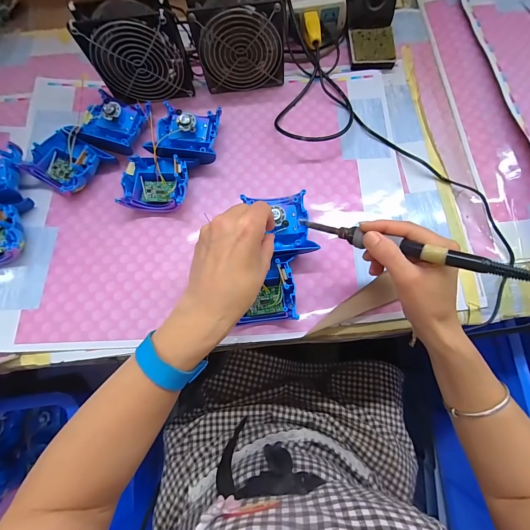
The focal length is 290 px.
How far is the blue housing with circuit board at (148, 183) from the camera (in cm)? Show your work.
Edges: (121, 183), (187, 183)
Actual span ≈ 9.0 cm
Apparent span = 187 − 121 = 66 px
Distance = focal length × actual span ÷ apparent span = 290 × 9.0 ÷ 66 = 39.5 cm
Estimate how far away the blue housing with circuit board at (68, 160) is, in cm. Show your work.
Edges: (36, 143), (89, 182)
Actual span ≈ 9.1 cm
Apparent span = √((89 − 36)² + (182 − 143)²) = 66 px
Distance = focal length × actual span ÷ apparent span = 290 × 9.1 ÷ 66 = 40.0 cm
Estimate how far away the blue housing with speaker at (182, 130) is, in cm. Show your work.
Edges: (142, 145), (215, 155)
Actual span ≈ 10.4 cm
Apparent span = √((215 − 142)² + (155 − 145)²) = 74 px
Distance = focal length × actual span ÷ apparent span = 290 × 10.4 ÷ 74 = 40.8 cm
